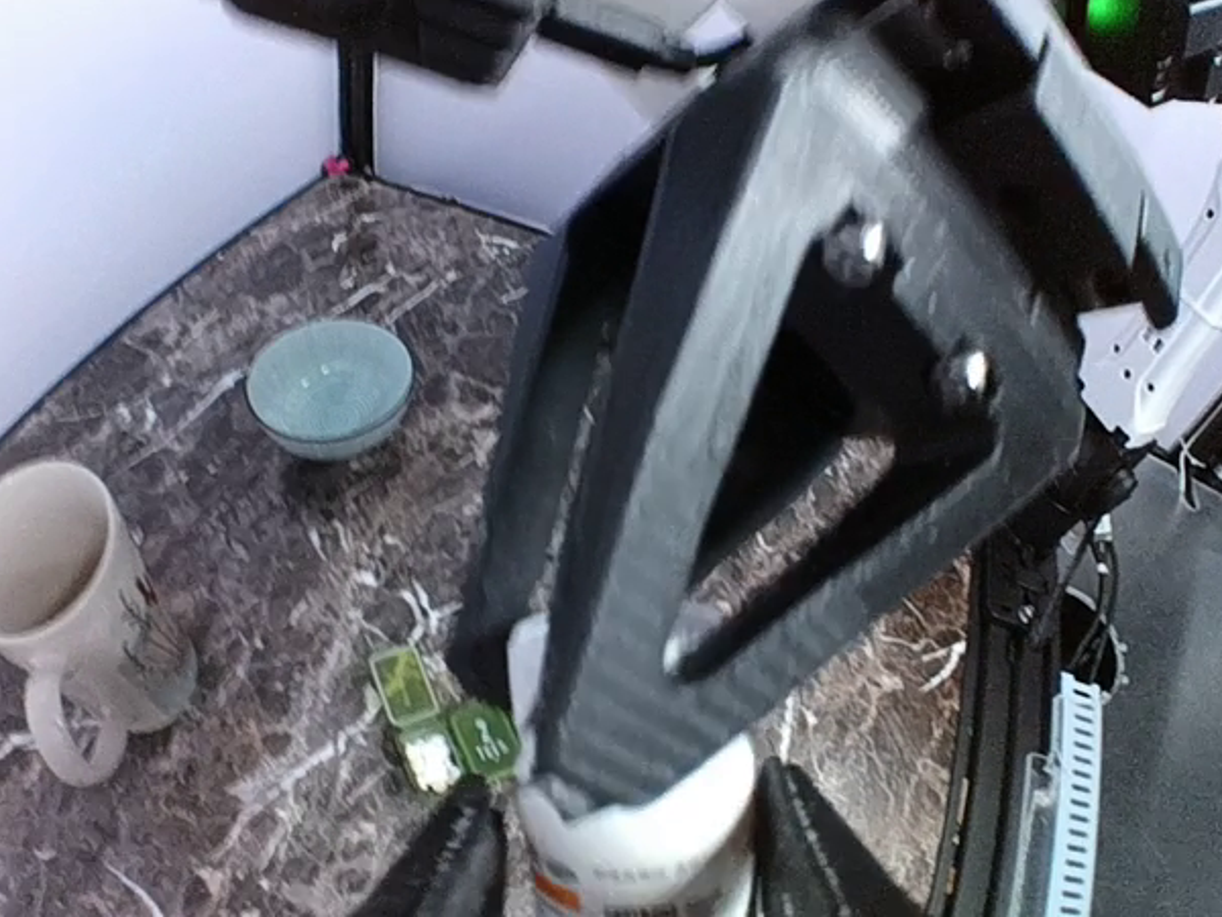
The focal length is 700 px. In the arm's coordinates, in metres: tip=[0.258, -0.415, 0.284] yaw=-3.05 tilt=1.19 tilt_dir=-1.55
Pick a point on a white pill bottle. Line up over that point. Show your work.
White pill bottle: at (667, 856)
Going straight down, the gripper lands at: (633, 801)
Gap right in the image ≈ 0.001 m
Gap up in the image ≈ -0.011 m
Image right, in the arm's axes = (cos(yaw), sin(yaw)) = (cos(-3.05), sin(-3.05)) = (-0.996, -0.091)
Image up, in the arm's axes = (-sin(yaw), cos(yaw)) = (0.091, -0.996)
Move = gap right · image right + gap up · image up = 0.001 · (-0.996, -0.091) + (-0.011) · (0.091, -0.996) = (-0.002, 0.011) m
Target = tip + move = (0.258, -0.415) + (-0.002, 0.011) = (0.256, -0.404) m
Distance to move = √((-0.002)² + 0.011²) = 0.011 m
Already lined up (within 0.02 m)? 0.011 < 0.02, so yes
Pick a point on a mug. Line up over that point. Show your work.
Mug: at (74, 616)
Going straight down, the gripper lands at: (633, 801)
Gap right in the image ≈ -0.196 m
Gap up in the image ≈ 0.068 m
Image right, in the arm's axes = (cos(yaw), sin(yaw)) = (cos(-3.05), sin(-3.05)) = (-0.996, -0.091)
Image up, in the arm's axes = (-sin(yaw), cos(yaw)) = (0.091, -0.996)
Move = gap right · image right + gap up · image up = -0.196 · (-0.996, -0.091) + 0.068 · (0.091, -0.996) = (0.201, -0.050) m
Target = tip + move = (0.258, -0.415) + (0.201, -0.050) = (0.459, -0.465) m
Distance to move = √(0.201² + (-0.050)²) = 0.207 m
Already lined up (within 0.02 m)? 0.207 ≥ 0.02, so no
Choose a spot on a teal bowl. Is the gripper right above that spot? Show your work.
Teal bowl: at (328, 388)
Going straight down, the gripper lands at: (633, 801)
Gap right in the image ≈ -0.164 m
Gap up in the image ≈ 0.310 m
Image right, in the arm's axes = (cos(yaw), sin(yaw)) = (cos(-3.05), sin(-3.05)) = (-0.996, -0.091)
Image up, in the arm's axes = (-sin(yaw), cos(yaw)) = (0.091, -0.996)
Move = gap right · image right + gap up · image up = -0.164 · (-0.996, -0.091) + 0.310 · (0.091, -0.996) = (0.192, -0.294) m
Target = tip + move = (0.258, -0.415) + (0.192, -0.294) = (0.450, -0.709) m
Distance to move = √(0.192² + (-0.294)²) = 0.351 m
Lined up (within 0.02 m)? 0.351 ≥ 0.02, so no
